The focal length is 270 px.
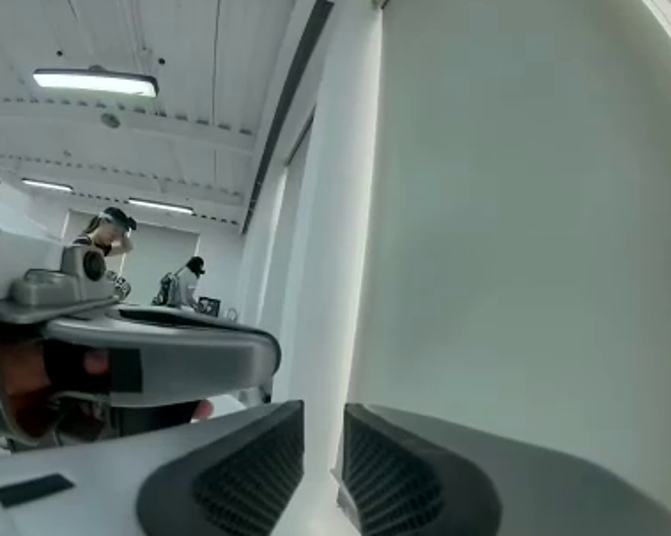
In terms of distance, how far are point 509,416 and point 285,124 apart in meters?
2.490

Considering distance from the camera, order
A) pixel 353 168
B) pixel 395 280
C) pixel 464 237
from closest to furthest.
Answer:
pixel 464 237, pixel 395 280, pixel 353 168

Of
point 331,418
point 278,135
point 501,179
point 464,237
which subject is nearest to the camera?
point 501,179

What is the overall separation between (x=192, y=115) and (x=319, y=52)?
168.3cm

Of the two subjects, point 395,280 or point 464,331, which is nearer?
point 464,331

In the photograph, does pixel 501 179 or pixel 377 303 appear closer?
pixel 501 179

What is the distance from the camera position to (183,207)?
4.239m

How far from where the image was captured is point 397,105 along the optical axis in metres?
0.736

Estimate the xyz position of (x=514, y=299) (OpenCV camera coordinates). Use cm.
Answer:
(24.6, 4.4, 33.1)

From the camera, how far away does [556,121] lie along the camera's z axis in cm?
28.5

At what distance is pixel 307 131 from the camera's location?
1986 mm

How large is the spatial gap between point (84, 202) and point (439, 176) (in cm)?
681.6

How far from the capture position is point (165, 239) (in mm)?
5094

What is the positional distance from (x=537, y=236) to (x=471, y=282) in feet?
0.417

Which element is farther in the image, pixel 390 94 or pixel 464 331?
pixel 390 94

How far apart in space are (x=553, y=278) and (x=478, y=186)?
0.680 ft

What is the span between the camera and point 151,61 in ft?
5.205

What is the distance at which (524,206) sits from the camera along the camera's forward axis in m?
0.333

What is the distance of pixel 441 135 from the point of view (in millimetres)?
530

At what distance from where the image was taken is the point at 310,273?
731 mm

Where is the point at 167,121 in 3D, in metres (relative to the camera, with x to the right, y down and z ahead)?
(-1.759, -1.551, 2.326)

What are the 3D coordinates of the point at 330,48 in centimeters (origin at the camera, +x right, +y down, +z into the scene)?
(-2.0, -103.8, 105.9)

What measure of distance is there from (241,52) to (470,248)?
217.9 cm
